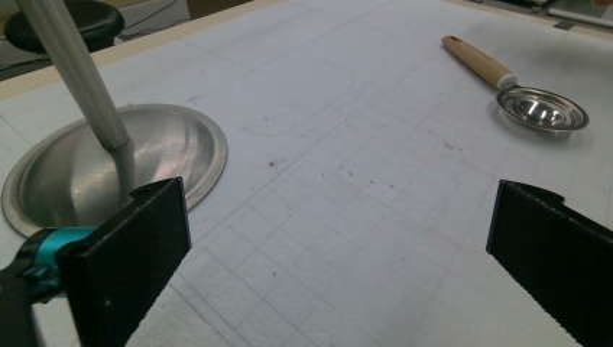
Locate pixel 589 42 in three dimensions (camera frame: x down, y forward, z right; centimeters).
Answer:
(-18.2, 43.4, 39.2)

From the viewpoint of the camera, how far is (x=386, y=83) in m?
0.332

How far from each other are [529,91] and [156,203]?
36.2 cm

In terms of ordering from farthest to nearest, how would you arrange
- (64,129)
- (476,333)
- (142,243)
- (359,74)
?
1. (359,74)
2. (64,129)
3. (476,333)
4. (142,243)

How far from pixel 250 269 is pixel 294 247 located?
0.028 meters

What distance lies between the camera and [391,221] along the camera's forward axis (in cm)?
20.3

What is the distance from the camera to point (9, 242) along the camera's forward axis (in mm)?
180

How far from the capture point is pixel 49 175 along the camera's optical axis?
0.684 feet

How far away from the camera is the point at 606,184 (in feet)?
0.776

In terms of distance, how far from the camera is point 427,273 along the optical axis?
0.582 ft

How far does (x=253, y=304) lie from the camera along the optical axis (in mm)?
161

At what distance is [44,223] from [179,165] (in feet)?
0.275

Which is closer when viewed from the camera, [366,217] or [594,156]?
[366,217]

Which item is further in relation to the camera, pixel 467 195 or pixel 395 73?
pixel 395 73

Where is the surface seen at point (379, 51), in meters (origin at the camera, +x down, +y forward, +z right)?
(-0.152, 0.389, 0.090)

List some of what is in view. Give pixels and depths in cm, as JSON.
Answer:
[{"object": "scoop", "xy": [532, 101], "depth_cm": 30.6}]

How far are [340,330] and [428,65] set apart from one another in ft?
1.051

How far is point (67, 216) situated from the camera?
0.189 m
